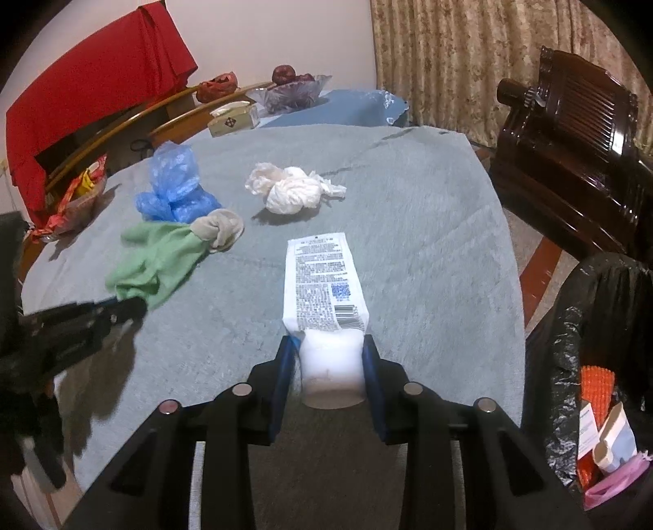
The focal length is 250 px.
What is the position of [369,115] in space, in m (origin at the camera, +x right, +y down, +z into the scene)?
(0.119, -0.456, 0.590)

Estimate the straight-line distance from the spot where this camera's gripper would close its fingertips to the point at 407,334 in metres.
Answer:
0.05

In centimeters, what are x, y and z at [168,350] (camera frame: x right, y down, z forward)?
(-11.7, 5.3, 15.4)

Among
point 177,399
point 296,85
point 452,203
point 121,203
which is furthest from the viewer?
point 296,85

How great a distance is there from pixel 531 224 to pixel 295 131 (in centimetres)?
111.9

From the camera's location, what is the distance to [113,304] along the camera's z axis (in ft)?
0.47

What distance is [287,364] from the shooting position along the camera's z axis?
9.8 centimetres

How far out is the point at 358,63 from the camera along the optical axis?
5.386ft

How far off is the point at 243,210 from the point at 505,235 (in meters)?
0.25

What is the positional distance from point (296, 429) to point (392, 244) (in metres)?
0.14

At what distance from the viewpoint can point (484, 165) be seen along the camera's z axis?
49.44 inches

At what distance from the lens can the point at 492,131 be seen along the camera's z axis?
136.4 cm

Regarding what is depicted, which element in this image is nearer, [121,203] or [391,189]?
[391,189]

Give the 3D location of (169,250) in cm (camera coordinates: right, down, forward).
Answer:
(-13.7, -2.4, 18.8)

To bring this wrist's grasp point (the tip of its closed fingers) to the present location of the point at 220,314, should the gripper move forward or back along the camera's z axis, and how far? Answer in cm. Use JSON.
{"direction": "forward", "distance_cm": 3.9}

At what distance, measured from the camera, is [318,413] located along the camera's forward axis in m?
0.12

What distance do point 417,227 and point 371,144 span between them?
0.20 metres

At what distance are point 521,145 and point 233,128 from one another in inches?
43.01

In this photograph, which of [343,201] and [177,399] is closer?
[177,399]

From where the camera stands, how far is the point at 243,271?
19.2cm

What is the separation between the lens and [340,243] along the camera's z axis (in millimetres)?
174

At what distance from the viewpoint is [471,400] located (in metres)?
0.09

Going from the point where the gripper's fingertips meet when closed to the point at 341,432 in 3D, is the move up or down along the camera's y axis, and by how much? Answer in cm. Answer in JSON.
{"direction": "down", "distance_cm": 4.1}

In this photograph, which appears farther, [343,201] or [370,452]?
[343,201]

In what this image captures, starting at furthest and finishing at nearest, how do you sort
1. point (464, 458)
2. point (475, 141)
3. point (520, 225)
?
1. point (475, 141)
2. point (520, 225)
3. point (464, 458)

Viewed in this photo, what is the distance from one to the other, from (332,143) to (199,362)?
1.119 feet

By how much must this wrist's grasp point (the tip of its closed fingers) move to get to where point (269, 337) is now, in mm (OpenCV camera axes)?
(-36, 0, 21)
